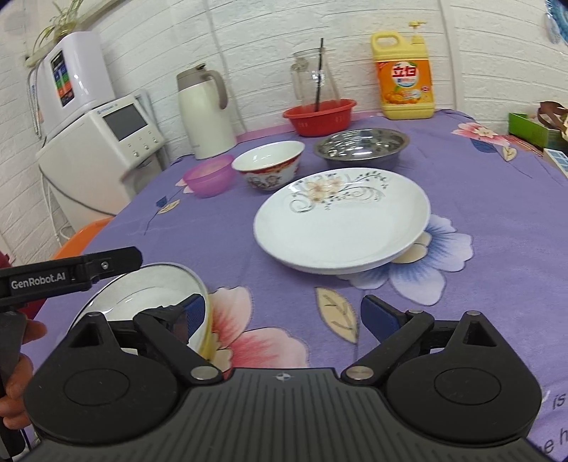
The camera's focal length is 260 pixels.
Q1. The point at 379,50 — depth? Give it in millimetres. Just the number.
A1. 495

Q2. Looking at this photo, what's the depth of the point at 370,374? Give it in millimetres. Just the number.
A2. 56

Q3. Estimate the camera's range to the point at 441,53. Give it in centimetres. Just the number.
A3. 52.6

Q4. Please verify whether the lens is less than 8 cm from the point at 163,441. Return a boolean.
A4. True

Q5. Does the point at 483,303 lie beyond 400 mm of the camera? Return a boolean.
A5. False

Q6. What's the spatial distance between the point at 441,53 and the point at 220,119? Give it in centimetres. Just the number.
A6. 65.4

